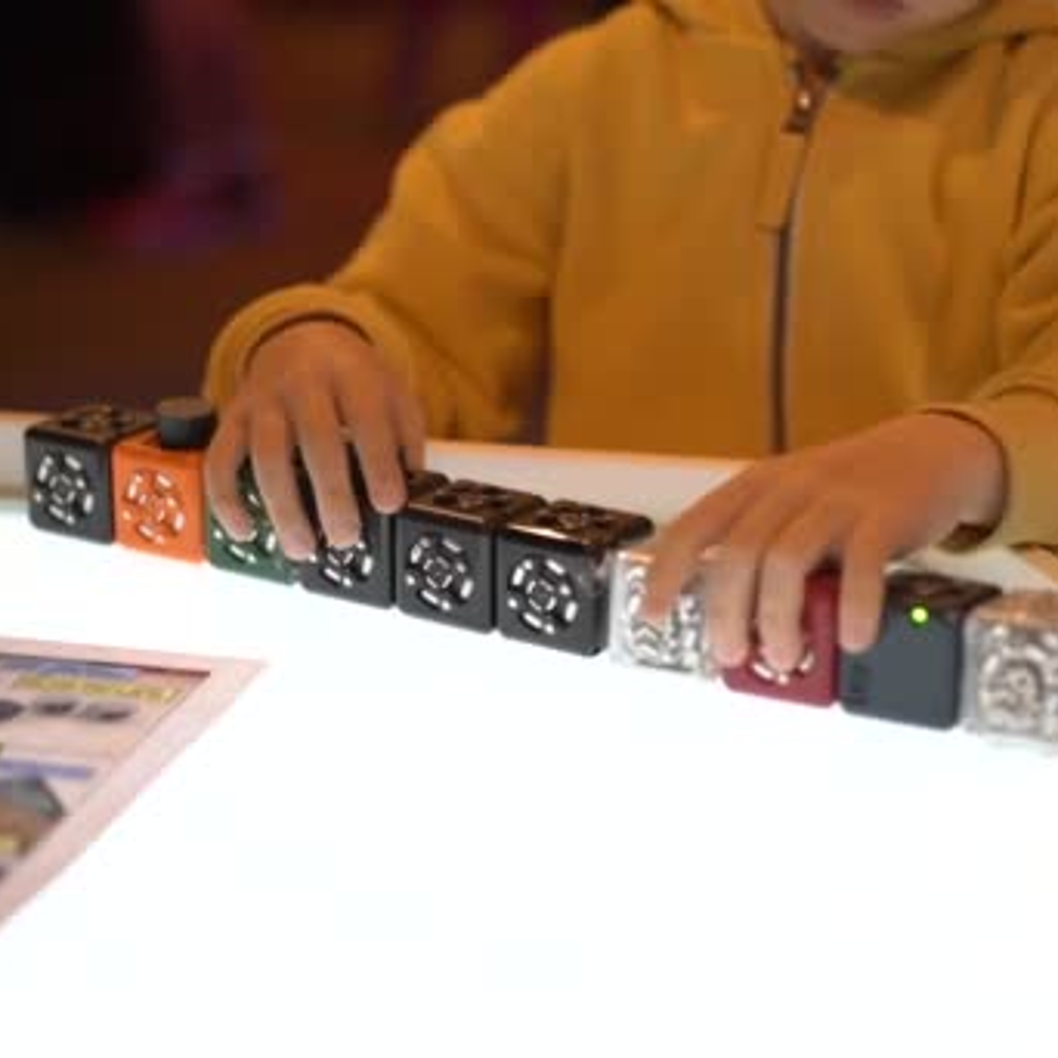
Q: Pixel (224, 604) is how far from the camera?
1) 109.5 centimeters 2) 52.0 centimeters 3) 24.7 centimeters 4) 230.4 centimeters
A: 1
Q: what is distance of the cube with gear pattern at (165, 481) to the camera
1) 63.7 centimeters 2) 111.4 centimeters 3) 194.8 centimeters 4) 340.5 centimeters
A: 2
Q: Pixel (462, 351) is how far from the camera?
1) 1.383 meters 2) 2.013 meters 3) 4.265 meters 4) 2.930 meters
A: 1
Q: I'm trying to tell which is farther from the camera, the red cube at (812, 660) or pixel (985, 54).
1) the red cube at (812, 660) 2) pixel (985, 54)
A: 2
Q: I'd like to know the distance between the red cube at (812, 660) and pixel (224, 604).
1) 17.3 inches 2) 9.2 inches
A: 2
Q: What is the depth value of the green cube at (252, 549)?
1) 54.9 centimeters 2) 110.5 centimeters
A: 2
